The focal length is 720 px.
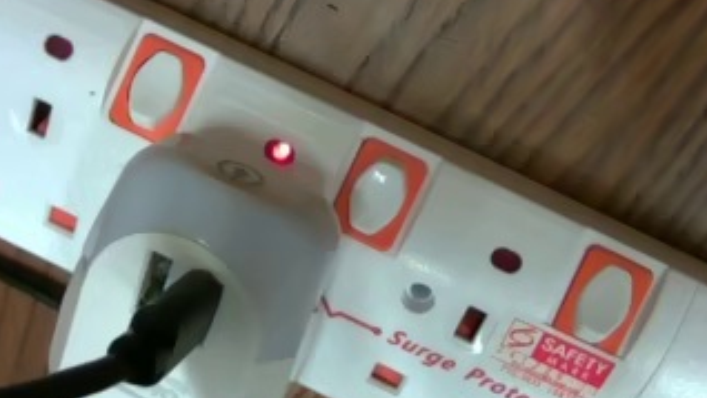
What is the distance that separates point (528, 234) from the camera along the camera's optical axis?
0.499 feet

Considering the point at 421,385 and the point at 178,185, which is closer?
the point at 178,185

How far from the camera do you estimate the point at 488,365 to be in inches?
6.26

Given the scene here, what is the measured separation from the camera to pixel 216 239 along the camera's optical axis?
12.8 cm

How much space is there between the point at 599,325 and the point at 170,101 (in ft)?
0.342

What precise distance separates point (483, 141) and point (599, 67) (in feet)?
0.100

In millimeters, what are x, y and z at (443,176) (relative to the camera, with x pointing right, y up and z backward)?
(19, 5, -154)

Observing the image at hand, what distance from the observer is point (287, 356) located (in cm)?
13.8

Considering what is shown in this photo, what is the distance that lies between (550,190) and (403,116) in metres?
0.039

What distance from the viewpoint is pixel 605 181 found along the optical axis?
167 millimetres

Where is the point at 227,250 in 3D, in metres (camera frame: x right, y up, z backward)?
(-0.022, -0.009, -0.128)

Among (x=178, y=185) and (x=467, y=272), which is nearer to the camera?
(x=178, y=185)

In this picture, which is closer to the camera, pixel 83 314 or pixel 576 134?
pixel 83 314

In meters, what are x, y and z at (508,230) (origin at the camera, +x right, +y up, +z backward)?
(0.033, -0.007, -0.152)

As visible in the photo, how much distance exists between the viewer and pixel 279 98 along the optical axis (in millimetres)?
157

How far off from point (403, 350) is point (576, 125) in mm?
65

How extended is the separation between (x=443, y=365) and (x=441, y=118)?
5.7cm

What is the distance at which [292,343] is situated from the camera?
0.450ft

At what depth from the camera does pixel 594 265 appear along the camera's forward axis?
0.495 ft

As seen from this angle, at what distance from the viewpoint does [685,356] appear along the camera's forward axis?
14.9 centimetres

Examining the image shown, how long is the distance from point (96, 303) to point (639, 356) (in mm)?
111
